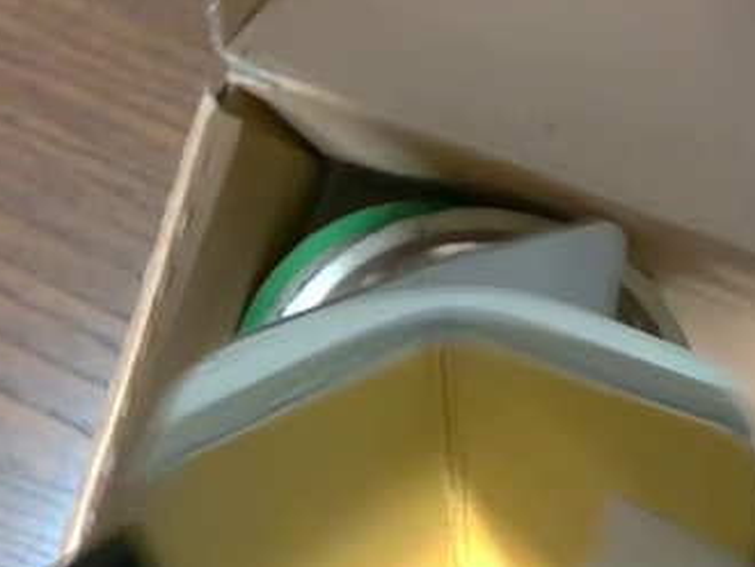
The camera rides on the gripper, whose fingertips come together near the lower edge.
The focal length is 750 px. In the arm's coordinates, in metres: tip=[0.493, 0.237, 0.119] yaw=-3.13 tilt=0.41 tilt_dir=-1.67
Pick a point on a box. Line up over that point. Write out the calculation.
Box: at (600, 40)
Spot straight below the gripper: (450, 386)
Offset right in the image ≈ 0.029 m
Offset up in the image ≈ 0.082 m
Image right, in the arm's axes = (cos(yaw), sin(yaw)) = (cos(-3.13), sin(-3.13)) = (-1.000, -0.012)
Image up, in the arm's axes = (-sin(yaw), cos(yaw)) = (0.012, -1.000)
Move = offset right × image right + offset up × image up = 0.029 × (-1.000, -0.012) + 0.082 × (0.012, -1.000) = (-0.028, -0.082) m
Goal = tip + move = (0.493, 0.237) + (-0.028, -0.082) = (0.465, 0.155) m
Distance to move = √((-0.028)² + (-0.082)²) = 0.087 m
Lined up to begin with (within 0.02 m)? 0.087 ≥ 0.02, so no
